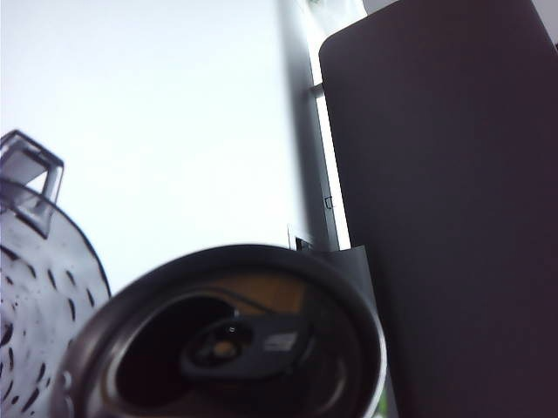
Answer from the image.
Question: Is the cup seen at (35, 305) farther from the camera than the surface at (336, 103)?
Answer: nope

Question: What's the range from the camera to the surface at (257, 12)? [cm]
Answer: 57.6

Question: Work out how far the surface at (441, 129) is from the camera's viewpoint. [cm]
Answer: 54.4

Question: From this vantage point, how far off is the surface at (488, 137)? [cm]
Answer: 50.9

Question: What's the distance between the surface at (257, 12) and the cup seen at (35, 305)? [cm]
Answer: 54.3

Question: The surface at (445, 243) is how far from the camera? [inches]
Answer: 19.4

